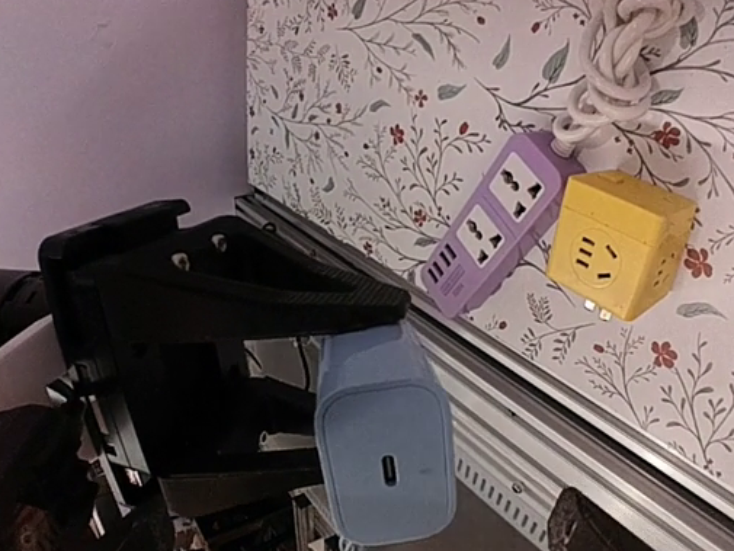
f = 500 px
Scanning the gripper left-to-right across the camera view, does it line up with the plug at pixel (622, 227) after or before crossing where it is now?
after

During a right-to-left gripper sweep in the camera's view, is the purple power strip reached before or after the gripper's present spot?
before

